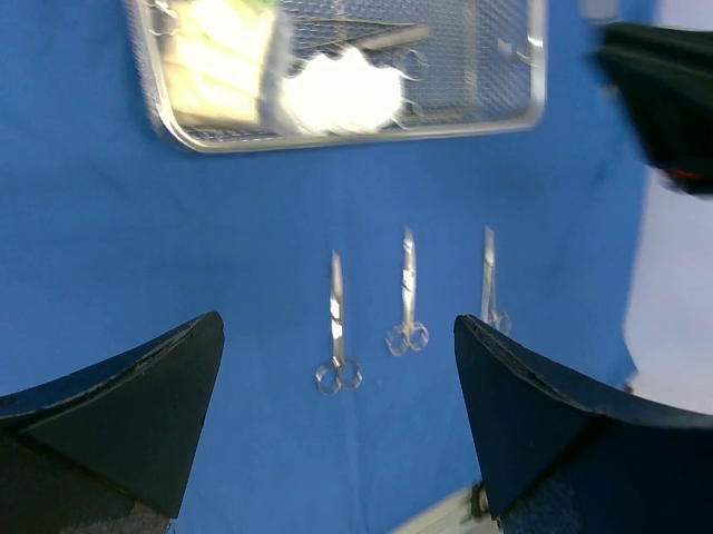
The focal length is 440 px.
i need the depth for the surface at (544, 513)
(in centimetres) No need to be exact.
8 centimetres
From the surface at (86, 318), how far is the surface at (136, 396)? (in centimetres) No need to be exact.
26 centimetres
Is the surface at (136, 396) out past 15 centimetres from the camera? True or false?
False
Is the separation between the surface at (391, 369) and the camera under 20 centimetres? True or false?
False
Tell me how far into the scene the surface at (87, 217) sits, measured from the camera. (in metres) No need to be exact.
0.29 metres
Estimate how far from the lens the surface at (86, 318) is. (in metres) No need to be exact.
0.30 metres
